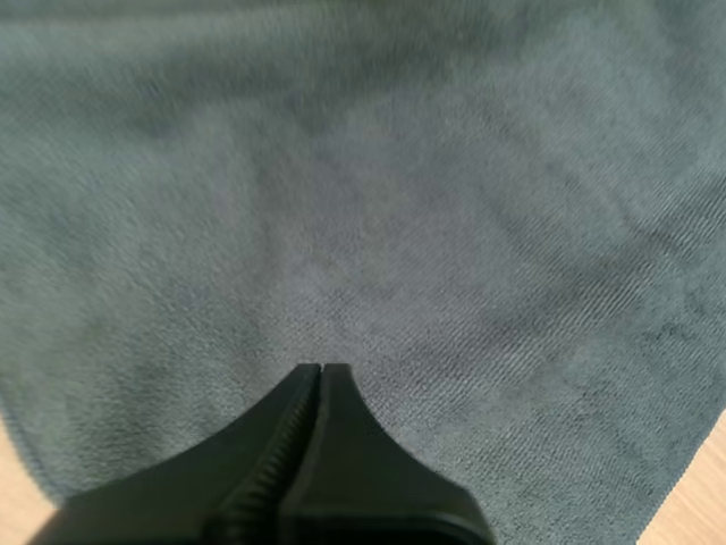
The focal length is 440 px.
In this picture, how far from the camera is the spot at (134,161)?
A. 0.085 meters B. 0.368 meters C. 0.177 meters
C. 0.177 meters
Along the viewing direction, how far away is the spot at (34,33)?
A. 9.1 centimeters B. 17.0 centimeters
B. 17.0 centimeters
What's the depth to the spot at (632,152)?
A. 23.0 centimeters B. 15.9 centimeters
A. 23.0 centimeters
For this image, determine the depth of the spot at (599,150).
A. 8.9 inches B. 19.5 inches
A. 8.9 inches
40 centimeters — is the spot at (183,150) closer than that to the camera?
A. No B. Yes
B. Yes
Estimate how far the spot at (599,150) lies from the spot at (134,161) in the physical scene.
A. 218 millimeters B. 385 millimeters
A. 218 millimeters
